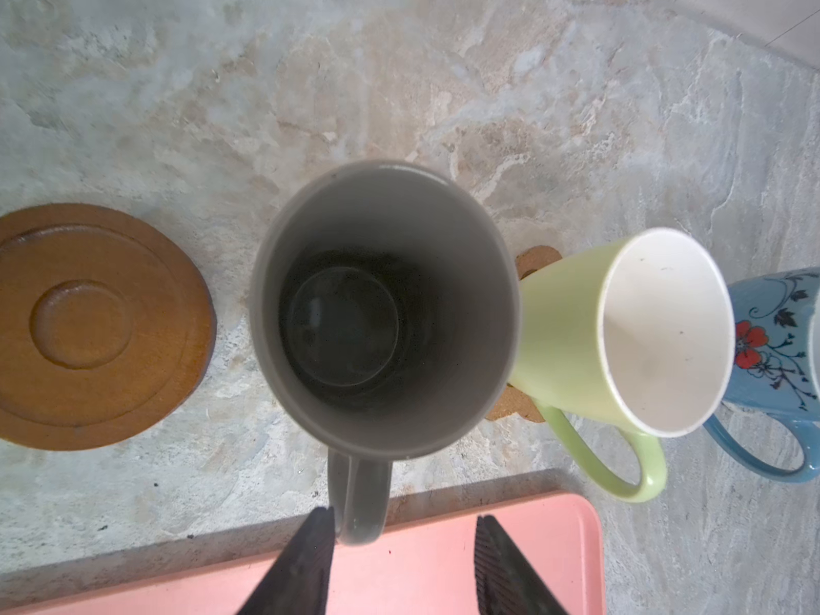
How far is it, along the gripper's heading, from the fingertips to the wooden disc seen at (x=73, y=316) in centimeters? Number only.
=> 9.1
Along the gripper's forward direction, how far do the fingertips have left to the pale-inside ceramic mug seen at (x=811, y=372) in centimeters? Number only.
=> 9.3
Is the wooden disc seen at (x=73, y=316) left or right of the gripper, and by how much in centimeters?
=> left 15.7
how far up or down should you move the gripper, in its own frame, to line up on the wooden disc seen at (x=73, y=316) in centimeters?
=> up 1.8
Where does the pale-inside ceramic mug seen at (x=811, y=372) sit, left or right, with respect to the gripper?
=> right
